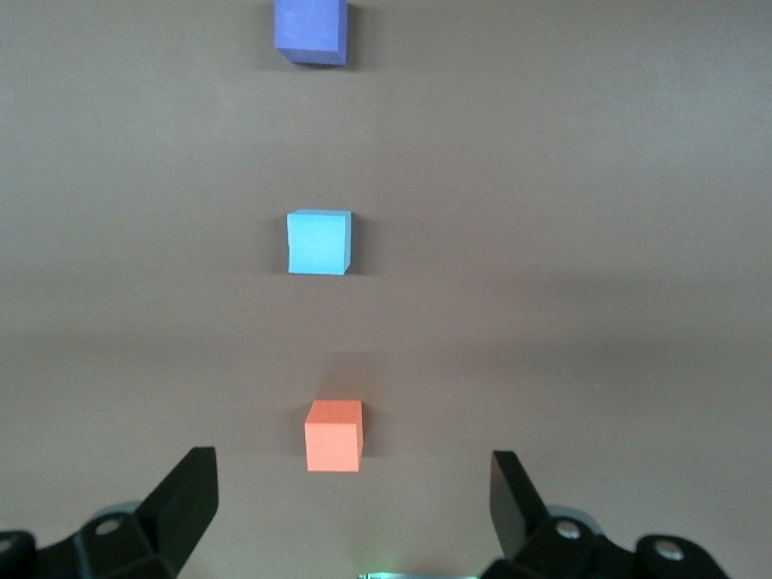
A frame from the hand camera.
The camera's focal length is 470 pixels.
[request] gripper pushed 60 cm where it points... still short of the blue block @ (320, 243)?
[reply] no
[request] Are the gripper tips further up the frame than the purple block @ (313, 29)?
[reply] No.
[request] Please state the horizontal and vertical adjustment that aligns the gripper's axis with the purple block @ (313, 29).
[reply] Move 5.7 cm left and 27.0 cm up.
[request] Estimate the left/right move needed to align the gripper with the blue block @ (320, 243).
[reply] It's 5.5 cm left.
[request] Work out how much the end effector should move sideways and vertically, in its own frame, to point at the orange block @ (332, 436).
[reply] Move 5.1 cm left and 14.8 cm down.
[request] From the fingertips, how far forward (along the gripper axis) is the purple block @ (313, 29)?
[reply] 29.9 cm more.
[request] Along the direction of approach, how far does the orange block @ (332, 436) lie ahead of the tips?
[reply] Something like 35.5 cm.
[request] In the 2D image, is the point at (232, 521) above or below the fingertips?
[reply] In the 2D image, the point at (232, 521) is below the fingertips.
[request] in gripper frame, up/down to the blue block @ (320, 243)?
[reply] That's 7.2 cm up, gripper frame.
